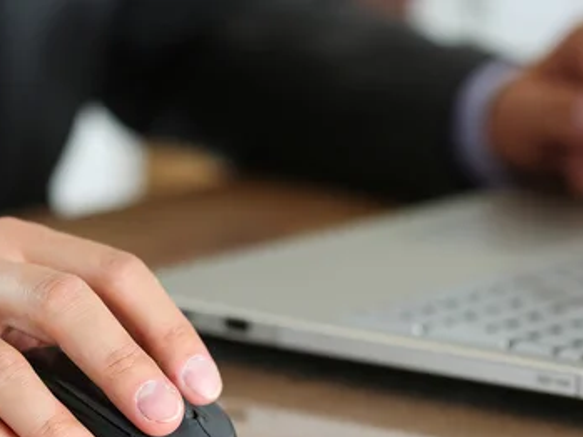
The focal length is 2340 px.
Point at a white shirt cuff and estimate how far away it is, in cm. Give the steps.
Pixel: (480, 122)
Opposite edges: (478, 184), (486, 64)
Apparent size = √((486 − 478)² + (184 − 64)²) = 120 px
Real size ≈ 7.3 cm
Depth = focal length × real size / apparent size = 2340 × 7.3 / 120 = 142.3 cm
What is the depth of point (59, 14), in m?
1.502
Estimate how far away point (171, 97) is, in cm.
164.0
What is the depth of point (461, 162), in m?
1.427
